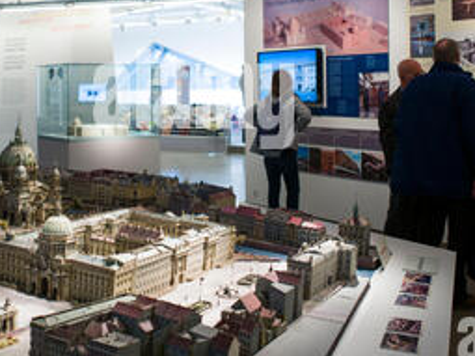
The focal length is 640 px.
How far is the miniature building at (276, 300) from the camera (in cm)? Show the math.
Opposite edges: (284, 271), (284, 321)
Real size: about 23.7 cm
Size in the image = 321 - 271 = 50 px
Distance = focal length * real size / size in the image = 640 * 23.7 / 50 = 303.4 cm
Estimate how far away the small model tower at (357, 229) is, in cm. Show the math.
Opposite edges: (358, 206), (358, 255)
Real size: about 32.4 cm
Size in the image = 255 - 206 = 49 px
Distance = focal length * real size / size in the image = 640 * 32.4 / 49 = 423.2 cm
